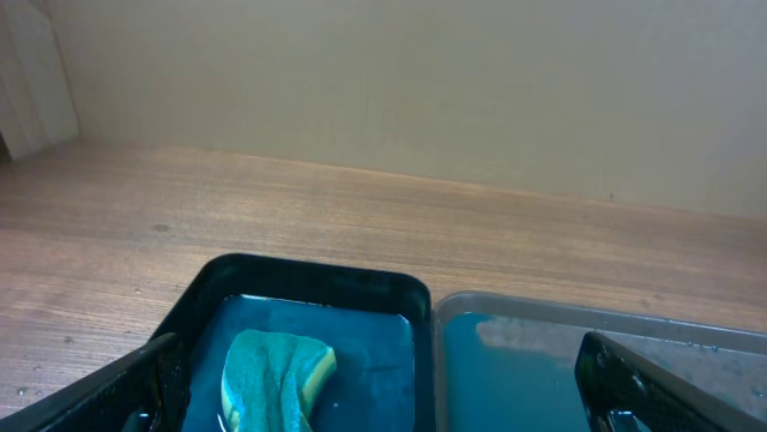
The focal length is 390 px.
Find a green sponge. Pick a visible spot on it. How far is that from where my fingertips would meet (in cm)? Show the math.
Where the fingertips would meet: at (380, 355), depth ≈ 9.5 cm
Green sponge: at (281, 365), depth ≈ 25.0 cm
Forward = object depth − fingertip depth = 25.0 − 9.5 = 15.5 cm
Right of the fingertips ≈ -6.6 cm
Down from the fingertips ≈ 6.2 cm
Distance = √(forward² + right² + down²) = √(15.5² + (-6.6)² + 6.2²) = 18.0 cm
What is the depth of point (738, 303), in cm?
42.0
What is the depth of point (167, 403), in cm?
8.5
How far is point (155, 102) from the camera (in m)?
0.58
